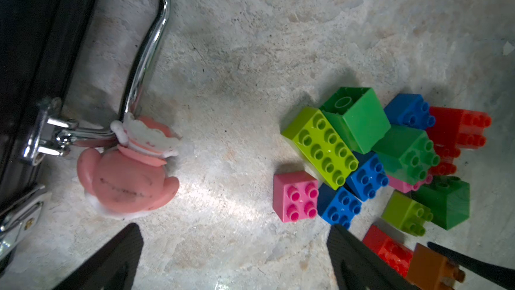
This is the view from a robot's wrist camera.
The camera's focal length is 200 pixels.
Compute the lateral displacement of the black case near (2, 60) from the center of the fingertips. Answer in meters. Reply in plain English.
I need to move sideways to line up with the black case near (2, 60), and the move is 0.084 meters left.

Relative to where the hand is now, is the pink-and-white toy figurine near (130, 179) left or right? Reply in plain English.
The pink-and-white toy figurine near (130, 179) is positioned to the gripper's left.

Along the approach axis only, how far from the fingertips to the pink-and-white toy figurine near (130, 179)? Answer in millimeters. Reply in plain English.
The forward distance from the fingertips along the approach axis to the pink-and-white toy figurine near (130, 179) is 22 millimeters.

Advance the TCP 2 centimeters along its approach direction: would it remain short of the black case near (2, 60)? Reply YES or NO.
NO

